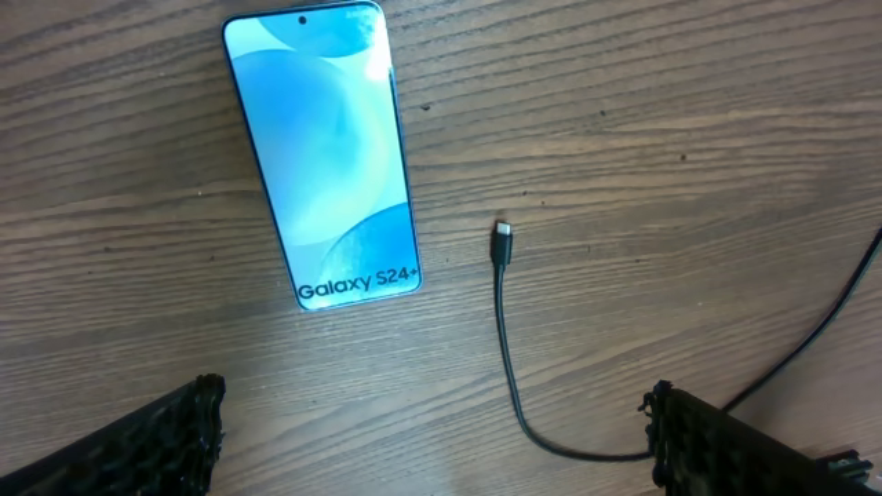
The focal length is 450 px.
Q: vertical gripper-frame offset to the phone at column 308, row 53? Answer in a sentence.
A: For the arm to point straight at the phone at column 308, row 53, its up/down shift in the gripper's own frame is 6.3 centimeters up.
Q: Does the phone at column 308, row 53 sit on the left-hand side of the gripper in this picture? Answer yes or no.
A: Yes.
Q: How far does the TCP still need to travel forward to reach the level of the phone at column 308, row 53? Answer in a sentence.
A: Only counting the approach direction, the phone at column 308, row 53 is forward of the fingertip plane by 15.5 centimeters.
